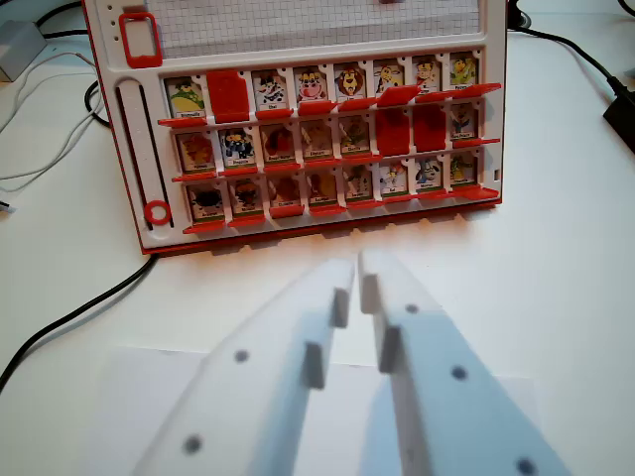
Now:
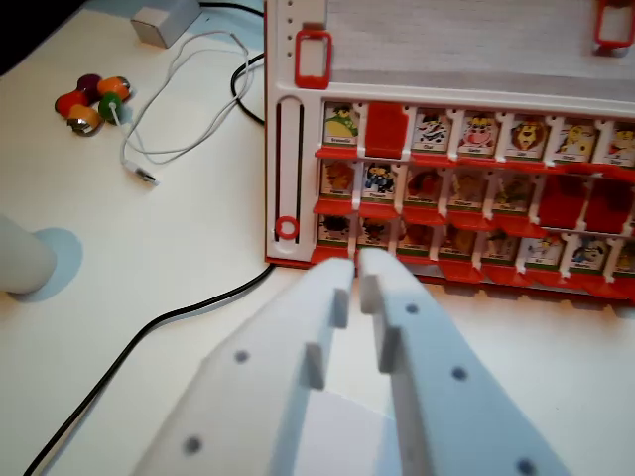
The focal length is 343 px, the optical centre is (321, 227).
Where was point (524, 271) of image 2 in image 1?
[382, 200]
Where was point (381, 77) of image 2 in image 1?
[210, 49]
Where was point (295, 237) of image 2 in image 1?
[168, 221]
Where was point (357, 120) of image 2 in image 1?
[200, 92]
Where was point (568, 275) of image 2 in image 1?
[417, 195]
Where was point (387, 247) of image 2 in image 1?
[262, 210]
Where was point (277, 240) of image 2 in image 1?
[151, 228]
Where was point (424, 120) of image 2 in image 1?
[261, 83]
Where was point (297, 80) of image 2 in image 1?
[129, 62]
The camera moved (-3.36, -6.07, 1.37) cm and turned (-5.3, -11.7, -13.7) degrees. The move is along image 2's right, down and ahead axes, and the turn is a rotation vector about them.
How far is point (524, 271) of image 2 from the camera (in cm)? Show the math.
Same point in image 1: (382, 200)
Lens distortion: small
Corrected for the turn = (382, 200) rotated by (5.3, 11.7, 13.7) degrees = (468, 190)
Shift in y = 190 - 271 = -81 px
Pixels from centre = 190 - 227 = -37 px
Depth = (focal length × move down - pixels from centre × move ahead) / shift = (343 × (-6.07) - (-37) × 1.37) / (-81) = (-2082.01 - (-50.69)) / (-81) = -2031.32 / (-81) = 25.1 cm
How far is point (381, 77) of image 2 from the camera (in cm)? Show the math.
Same point in image 1: (210, 49)
Lens distortion: small
Corrected for the turn = (210, 49) rotated by (5.3, 11.7, 13.7) degrees = (328, 0)
Shift in y = 0 - 77 = -77 px
Pixels from centre = 0 - 227 = -227 px
Depth = (focal length × move down - pixels from centre × move ahead) / shift = (343 × (-6.07) - (-227) × 1.37) / (-77) = (-2082.01 - (-310.99)) / (-77) = -1771.02 / (-77) = 23.0 cm
